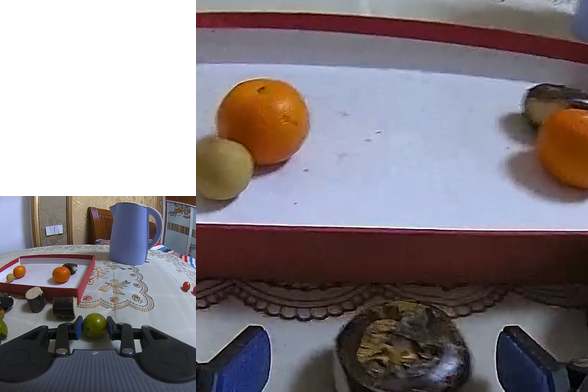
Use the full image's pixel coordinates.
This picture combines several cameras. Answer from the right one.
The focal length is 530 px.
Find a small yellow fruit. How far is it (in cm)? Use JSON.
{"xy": [221, 168], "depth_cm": 20.8}
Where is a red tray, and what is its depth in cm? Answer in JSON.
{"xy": [376, 245], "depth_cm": 17.3}
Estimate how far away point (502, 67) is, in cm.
33.4
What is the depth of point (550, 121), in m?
0.249
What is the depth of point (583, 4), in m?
0.445
